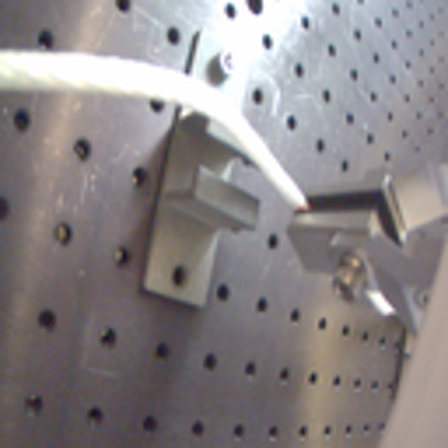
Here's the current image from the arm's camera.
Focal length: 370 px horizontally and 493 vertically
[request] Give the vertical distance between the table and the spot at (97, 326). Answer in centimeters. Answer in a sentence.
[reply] Measured up from the table, the spot at (97, 326) is at 0.0 centimetres.
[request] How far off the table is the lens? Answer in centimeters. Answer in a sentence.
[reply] The camera is 13.9 centimetres above the table.
